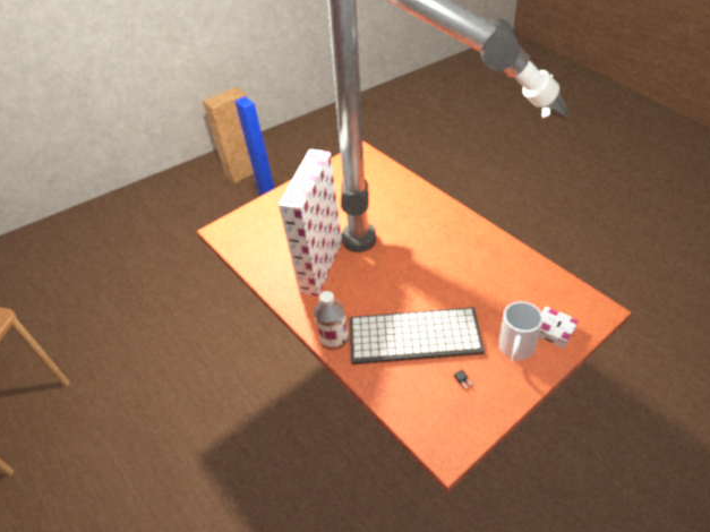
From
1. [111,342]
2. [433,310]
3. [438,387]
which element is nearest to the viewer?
[438,387]

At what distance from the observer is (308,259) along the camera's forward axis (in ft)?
4.382

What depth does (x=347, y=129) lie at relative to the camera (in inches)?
49.72

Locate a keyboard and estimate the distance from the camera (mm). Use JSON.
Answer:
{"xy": [415, 335], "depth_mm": 1303}

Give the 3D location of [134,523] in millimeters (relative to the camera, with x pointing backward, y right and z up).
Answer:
(-1975, -753, -882)

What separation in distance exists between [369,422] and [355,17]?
1508mm

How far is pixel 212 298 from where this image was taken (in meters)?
2.649

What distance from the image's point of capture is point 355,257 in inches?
59.56

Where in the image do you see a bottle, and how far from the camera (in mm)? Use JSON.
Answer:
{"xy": [331, 322], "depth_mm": 1237}

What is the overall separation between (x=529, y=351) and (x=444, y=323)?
0.201 m

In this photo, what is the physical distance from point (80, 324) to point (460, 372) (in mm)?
2010

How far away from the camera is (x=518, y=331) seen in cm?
118.2

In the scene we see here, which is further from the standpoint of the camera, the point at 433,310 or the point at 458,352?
the point at 433,310

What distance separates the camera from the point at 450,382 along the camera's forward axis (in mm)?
1232

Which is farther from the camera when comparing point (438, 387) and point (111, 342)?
point (111, 342)

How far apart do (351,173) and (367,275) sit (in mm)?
272

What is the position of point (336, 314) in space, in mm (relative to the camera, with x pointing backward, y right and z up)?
(-1239, -38, -105)

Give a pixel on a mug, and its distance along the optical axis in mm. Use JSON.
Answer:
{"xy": [518, 339], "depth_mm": 1183}

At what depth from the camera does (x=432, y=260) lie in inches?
58.33

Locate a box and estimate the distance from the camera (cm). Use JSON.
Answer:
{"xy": [556, 327], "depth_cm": 127.1}

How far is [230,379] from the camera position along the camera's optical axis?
2.338 meters
